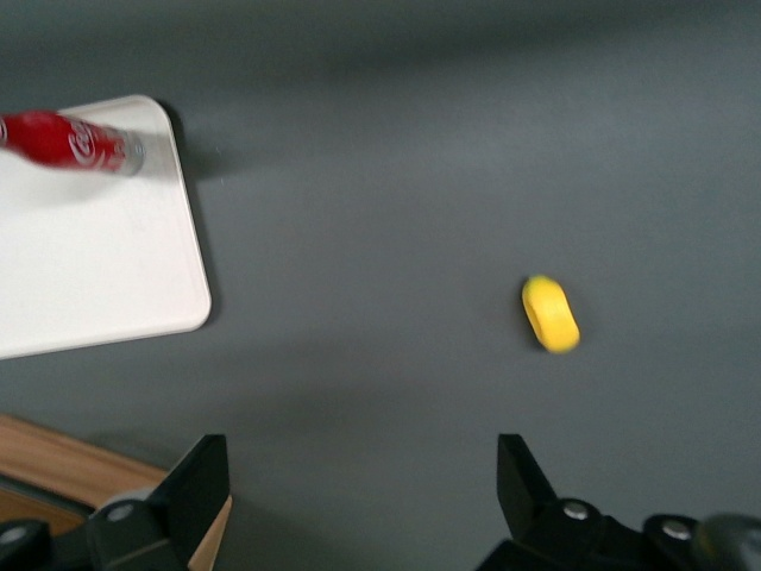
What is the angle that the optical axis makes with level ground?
roughly 81 degrees
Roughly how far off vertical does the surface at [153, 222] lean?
roughly 89 degrees
